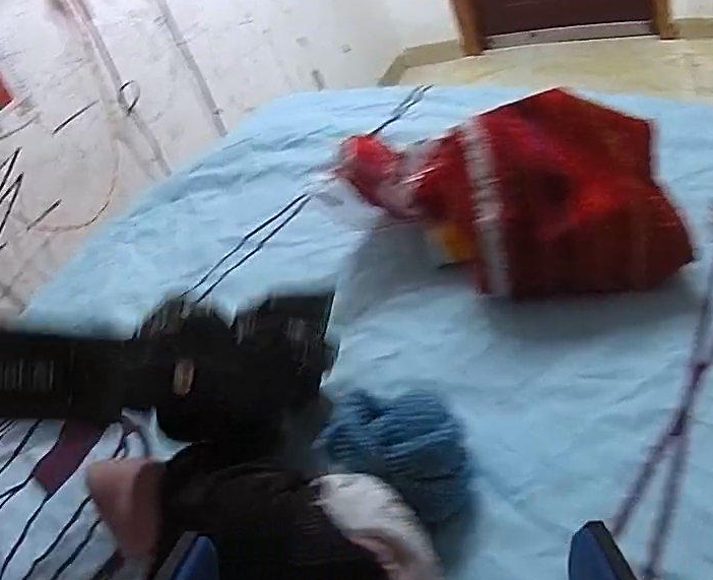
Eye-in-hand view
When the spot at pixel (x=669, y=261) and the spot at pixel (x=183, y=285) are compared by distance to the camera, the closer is the spot at pixel (x=669, y=261).
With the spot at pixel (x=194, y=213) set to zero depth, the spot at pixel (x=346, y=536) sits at -9.1 in.
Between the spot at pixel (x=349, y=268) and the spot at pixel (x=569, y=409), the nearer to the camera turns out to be the spot at pixel (x=569, y=409).
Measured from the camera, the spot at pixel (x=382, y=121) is 14.1 in away.
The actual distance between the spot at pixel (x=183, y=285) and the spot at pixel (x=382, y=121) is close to 6.0 in.
